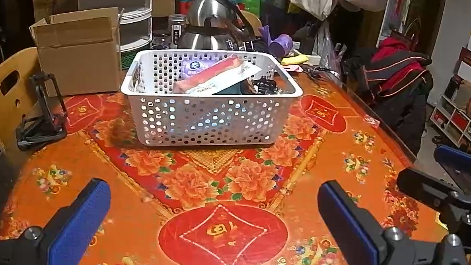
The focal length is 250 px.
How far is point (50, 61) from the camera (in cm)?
49.8
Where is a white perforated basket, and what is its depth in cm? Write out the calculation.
Position in the image: (209, 122)
Opposite edges: (125, 98), (299, 98)
Size in the image = 299 - 125 = 174 px
Actual size ~ 28.4 cm
Depth = focal length * actual size / size in the image = 250 * 28.4 / 174 = 40.8 cm
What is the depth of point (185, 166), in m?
0.413
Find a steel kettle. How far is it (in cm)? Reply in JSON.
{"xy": [213, 25], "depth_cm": 58.4}
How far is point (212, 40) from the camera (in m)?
0.599
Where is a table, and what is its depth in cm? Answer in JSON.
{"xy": [220, 196], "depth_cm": 36.5}
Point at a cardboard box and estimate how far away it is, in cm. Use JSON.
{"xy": [81, 57], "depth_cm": 52.0}
